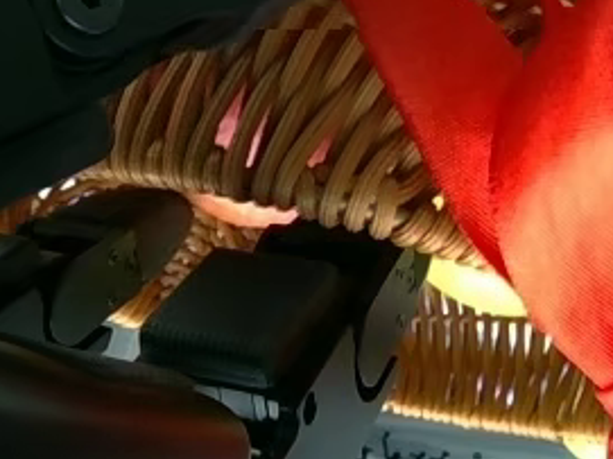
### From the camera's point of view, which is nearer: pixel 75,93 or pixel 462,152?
Pixel 75,93

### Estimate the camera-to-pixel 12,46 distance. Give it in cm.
~7.9 cm

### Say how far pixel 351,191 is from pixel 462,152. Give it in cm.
~4.1 cm

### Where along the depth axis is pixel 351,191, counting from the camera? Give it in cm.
~15.7 cm

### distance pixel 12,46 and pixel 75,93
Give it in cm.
~0.8 cm

